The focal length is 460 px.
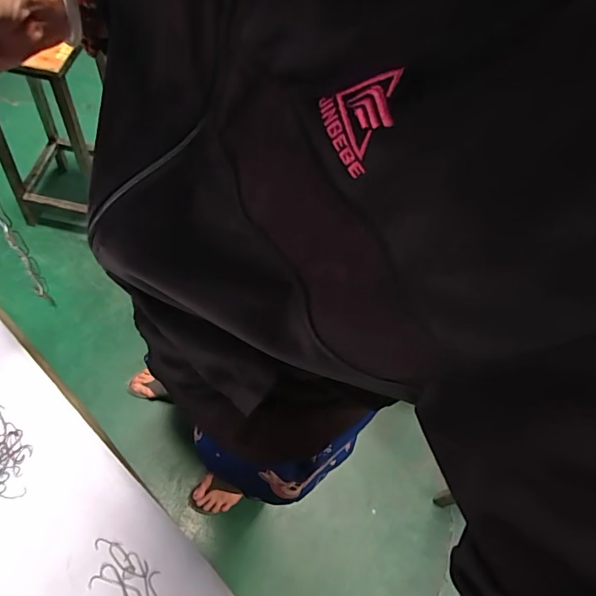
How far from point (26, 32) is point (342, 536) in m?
1.212

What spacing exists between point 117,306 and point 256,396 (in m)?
1.180

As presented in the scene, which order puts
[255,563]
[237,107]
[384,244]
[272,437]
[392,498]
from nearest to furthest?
[384,244], [237,107], [272,437], [255,563], [392,498]

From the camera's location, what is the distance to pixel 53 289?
4.526ft

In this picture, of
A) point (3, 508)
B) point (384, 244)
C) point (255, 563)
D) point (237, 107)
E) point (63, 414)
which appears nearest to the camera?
point (384, 244)

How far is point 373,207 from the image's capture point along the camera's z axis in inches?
6.69

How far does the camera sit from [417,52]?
0.149 meters

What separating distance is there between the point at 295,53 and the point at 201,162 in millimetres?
89

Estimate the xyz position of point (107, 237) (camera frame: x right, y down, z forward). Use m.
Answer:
(-0.123, -0.038, 0.288)

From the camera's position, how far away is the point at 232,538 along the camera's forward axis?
1.103 metres

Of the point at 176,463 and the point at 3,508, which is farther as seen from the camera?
the point at 176,463

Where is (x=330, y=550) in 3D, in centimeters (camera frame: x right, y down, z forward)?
(8.1, 64.8, 115.1)

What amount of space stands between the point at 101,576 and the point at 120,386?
907mm

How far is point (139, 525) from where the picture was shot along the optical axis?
43.2 cm

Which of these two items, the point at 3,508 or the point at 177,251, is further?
the point at 3,508

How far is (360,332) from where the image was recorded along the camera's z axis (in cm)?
19.3

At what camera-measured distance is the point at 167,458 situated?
1181 millimetres

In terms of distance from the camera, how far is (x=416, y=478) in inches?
49.99

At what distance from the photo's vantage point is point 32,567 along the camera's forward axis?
397mm

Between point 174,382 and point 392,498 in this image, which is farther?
point 392,498

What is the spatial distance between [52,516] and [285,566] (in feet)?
2.773

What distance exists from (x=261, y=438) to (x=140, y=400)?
965 millimetres

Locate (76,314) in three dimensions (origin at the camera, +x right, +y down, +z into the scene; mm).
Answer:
(-689, 50, 1362)
